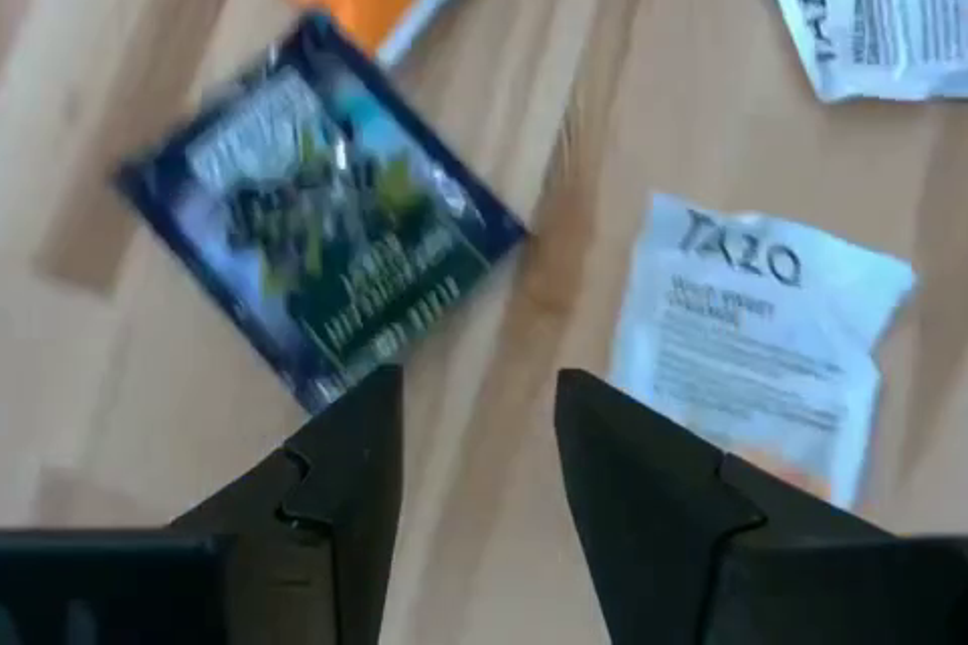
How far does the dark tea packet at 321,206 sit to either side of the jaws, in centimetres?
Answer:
3.6 cm to the left
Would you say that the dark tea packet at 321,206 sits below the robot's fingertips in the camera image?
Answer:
Nope
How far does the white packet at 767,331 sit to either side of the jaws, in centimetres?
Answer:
6.9 cm to the right
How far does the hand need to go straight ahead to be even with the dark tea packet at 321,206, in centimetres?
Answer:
5.3 cm
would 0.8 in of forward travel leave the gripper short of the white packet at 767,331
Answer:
Yep
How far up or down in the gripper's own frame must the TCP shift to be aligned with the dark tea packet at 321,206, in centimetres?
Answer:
2.1 cm up
